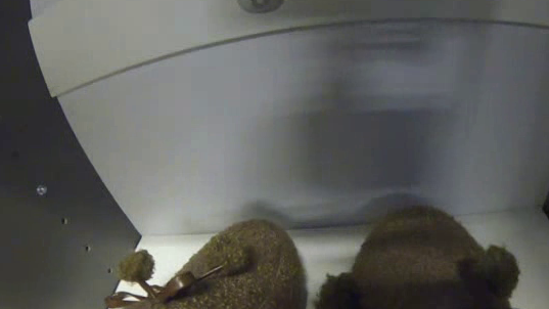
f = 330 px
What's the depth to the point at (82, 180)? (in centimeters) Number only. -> 23.9
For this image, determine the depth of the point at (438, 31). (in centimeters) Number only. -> 14.3
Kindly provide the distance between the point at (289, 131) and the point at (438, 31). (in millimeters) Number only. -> 105
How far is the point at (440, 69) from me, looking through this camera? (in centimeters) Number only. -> 15.5
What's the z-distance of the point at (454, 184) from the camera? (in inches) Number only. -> 7.9
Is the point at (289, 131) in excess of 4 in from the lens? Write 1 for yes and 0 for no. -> 1
